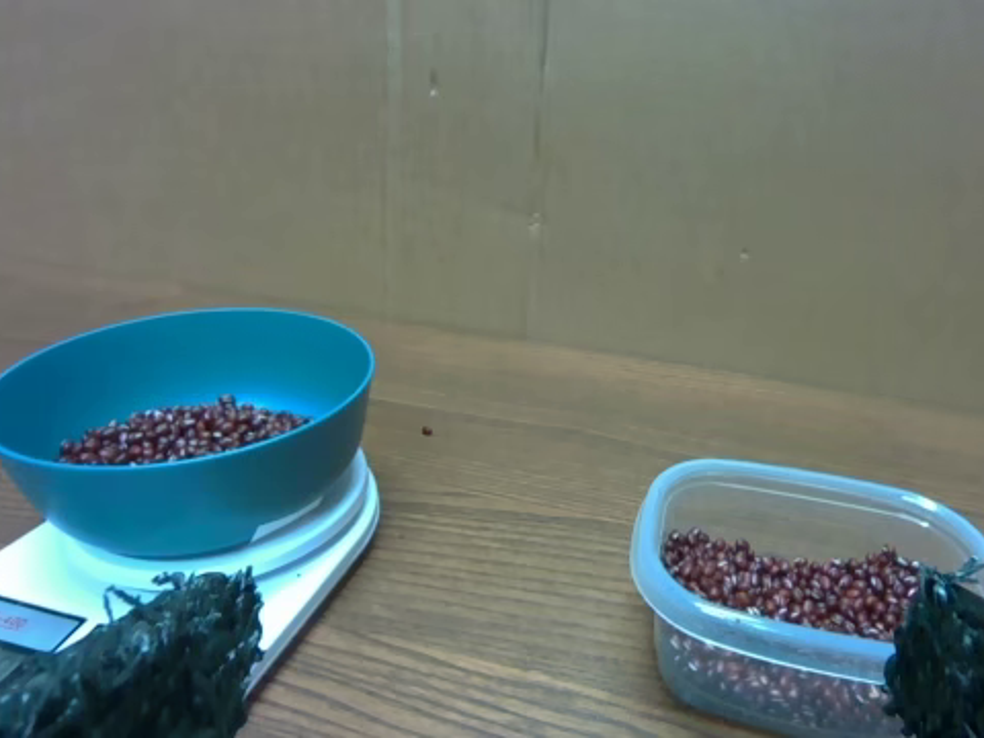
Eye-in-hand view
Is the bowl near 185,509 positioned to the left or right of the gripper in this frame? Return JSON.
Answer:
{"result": "left"}
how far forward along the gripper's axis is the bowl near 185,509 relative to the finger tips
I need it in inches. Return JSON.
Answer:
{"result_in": 5.8}
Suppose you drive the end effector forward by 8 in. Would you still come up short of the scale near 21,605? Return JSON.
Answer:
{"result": false}
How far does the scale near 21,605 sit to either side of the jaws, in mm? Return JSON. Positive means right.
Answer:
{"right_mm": -247}
